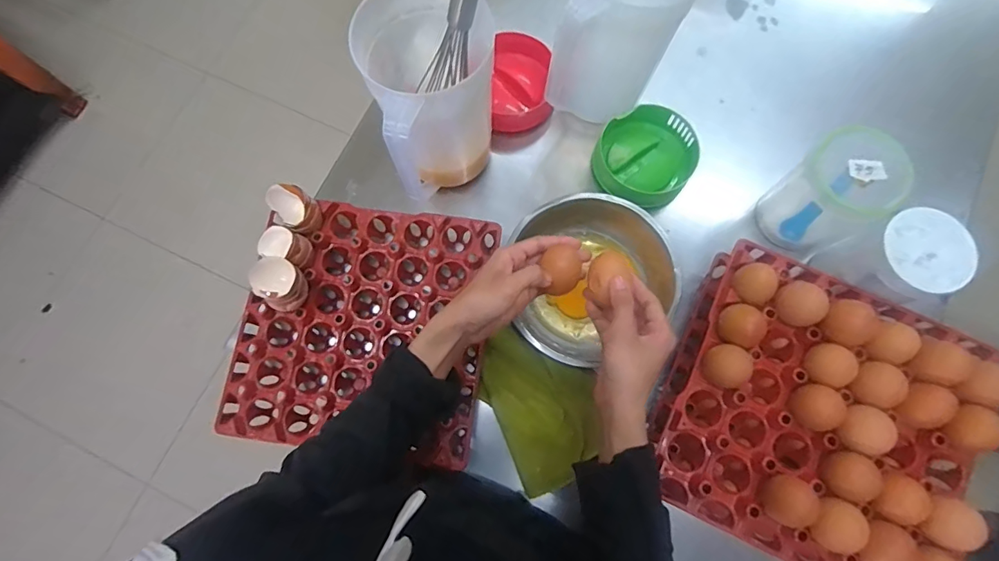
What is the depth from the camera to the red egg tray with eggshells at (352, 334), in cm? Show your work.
Edge pixels: (240, 319), (480, 353)
Actual size across the view ≈ 29.1 cm
Size in pixels = sqrt((480 - 240)^2 + (353 - 319)^2) = 242 px
Focal length ≈ 480 px
Depth = focal length * actual size / size in pixels = 480 * 29.1 / 242 = 57.7 cm
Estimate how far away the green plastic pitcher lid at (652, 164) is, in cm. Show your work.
Edge pixels: (601, 133), (694, 172)
Actual size across the view ≈ 13.3 cm
Size in pixels = sqrt((694 - 601)^2 + (172 - 133)^2) = 101 px
Depth = focal length * actual size / size in pixels = 480 * 13.3 / 101 = 63.2 cm
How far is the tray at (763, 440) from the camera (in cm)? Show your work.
Edge pixels: (671, 361), (968, 487)
Actual size across the view ≈ 33.3 cm
Size in pixels = sqrt((968 - 671)^2 + (487 - 361)^2) = 323 px
Depth = focal length * actual size / size in pixels = 480 * 33.3 / 323 = 49.5 cm
